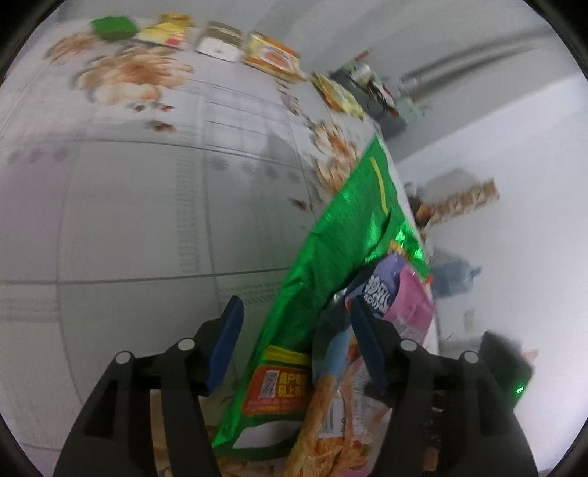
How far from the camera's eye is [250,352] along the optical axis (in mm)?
133

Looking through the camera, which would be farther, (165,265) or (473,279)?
(473,279)

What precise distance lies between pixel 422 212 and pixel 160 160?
5.259 ft

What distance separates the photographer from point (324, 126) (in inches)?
11.18

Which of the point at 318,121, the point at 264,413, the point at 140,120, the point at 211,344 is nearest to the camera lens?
the point at 211,344

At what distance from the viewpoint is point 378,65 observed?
89.0cm

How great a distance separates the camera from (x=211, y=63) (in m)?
0.185

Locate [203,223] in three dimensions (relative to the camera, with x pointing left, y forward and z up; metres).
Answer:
(0.060, 0.140, 0.016)

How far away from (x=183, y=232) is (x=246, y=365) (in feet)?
0.304

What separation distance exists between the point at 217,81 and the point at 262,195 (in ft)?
0.487

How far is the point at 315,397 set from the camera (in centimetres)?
11.5

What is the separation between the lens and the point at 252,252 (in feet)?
0.517

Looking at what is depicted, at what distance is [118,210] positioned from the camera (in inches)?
4.06

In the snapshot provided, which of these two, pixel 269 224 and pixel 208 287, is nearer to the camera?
pixel 208 287

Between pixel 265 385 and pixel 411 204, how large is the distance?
1572 mm

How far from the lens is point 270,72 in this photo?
24.2 cm

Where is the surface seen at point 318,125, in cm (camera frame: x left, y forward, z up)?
(-3.1, 27.5, 16.6)

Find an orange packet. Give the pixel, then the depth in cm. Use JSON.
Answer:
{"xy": [273, 57], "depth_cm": 23.7}

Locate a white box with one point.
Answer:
(218,44)

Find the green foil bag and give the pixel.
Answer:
(341,235)

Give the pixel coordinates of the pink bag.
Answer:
(404,304)
